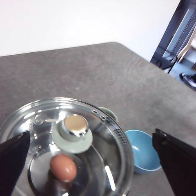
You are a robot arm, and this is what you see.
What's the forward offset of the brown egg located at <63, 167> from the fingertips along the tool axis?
17.3 centimetres
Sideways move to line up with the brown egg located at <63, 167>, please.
left: 5.6 centimetres
